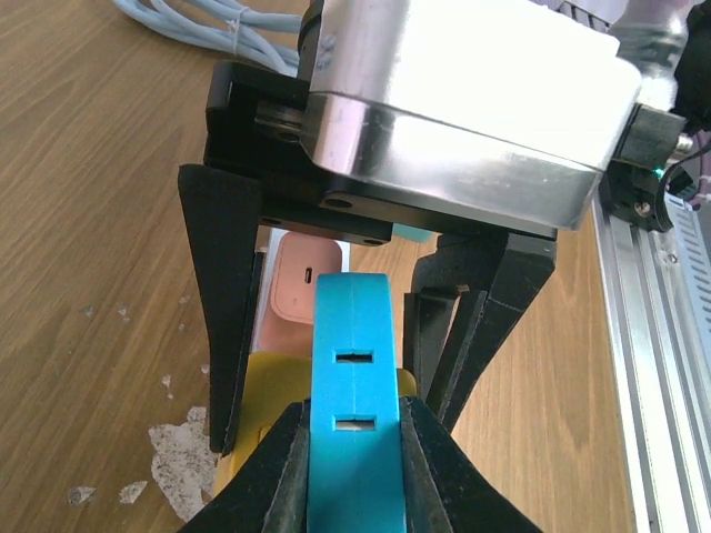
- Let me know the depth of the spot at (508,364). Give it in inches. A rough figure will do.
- 11in.
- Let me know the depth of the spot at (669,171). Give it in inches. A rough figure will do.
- 18in.
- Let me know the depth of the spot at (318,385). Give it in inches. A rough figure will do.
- 3in.
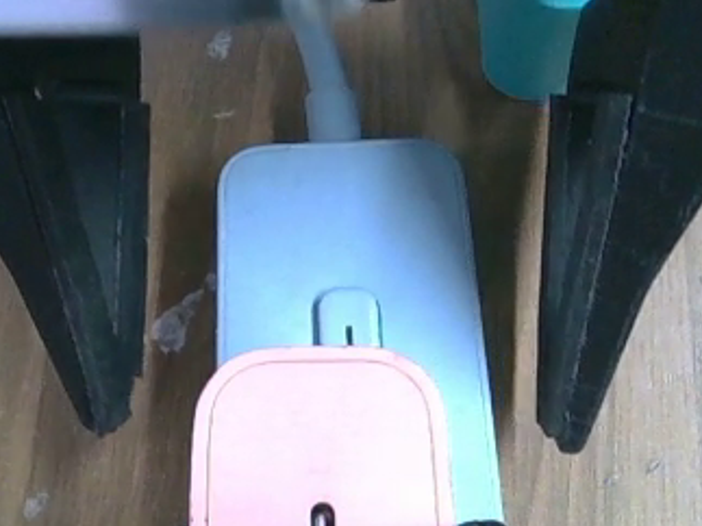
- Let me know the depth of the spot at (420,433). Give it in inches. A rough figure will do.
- 4in.
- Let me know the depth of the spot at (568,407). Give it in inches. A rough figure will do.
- 5in.
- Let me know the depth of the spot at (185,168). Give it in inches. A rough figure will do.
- 7in.
